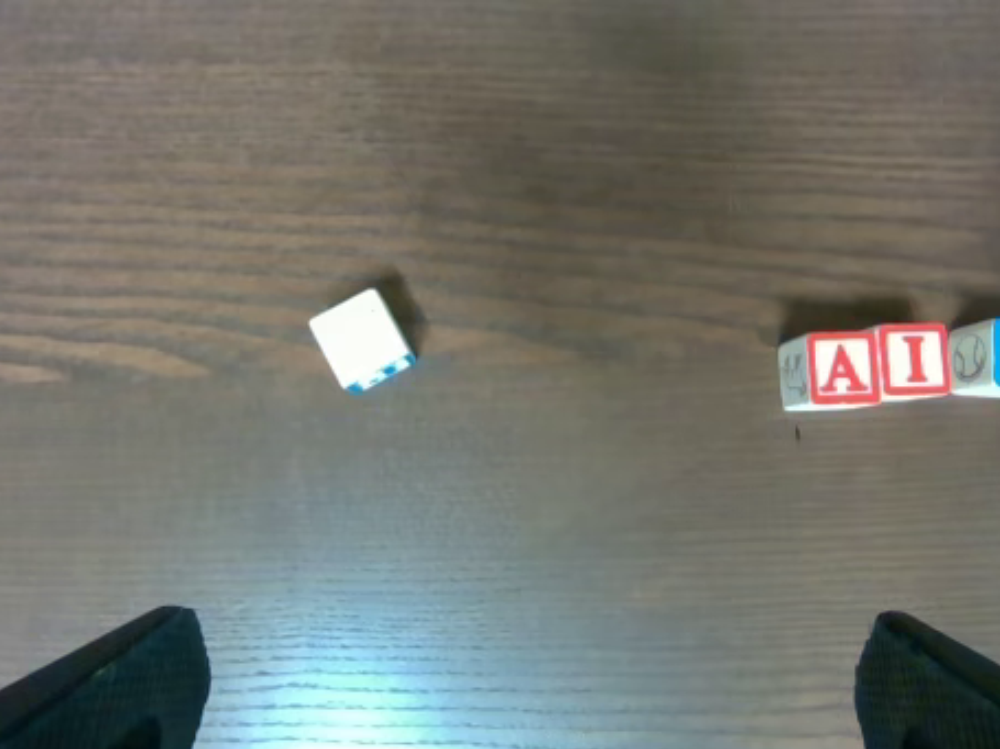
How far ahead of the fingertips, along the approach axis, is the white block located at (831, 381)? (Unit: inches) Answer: About 7.5 inches
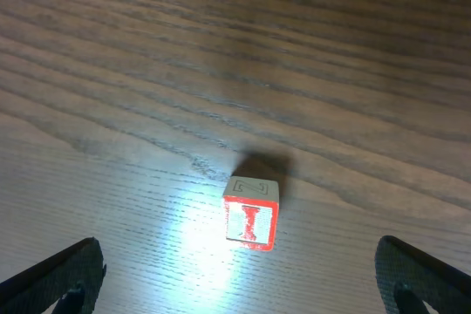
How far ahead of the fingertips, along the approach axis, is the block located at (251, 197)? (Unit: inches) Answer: About 2.1 inches
